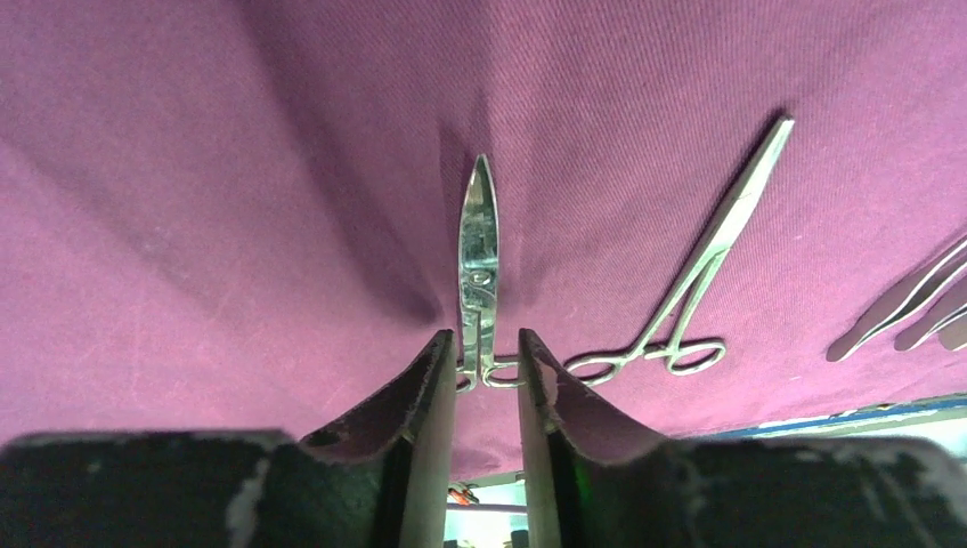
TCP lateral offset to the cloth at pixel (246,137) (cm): left by 4.0
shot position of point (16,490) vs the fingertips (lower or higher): lower
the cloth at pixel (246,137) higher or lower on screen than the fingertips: higher
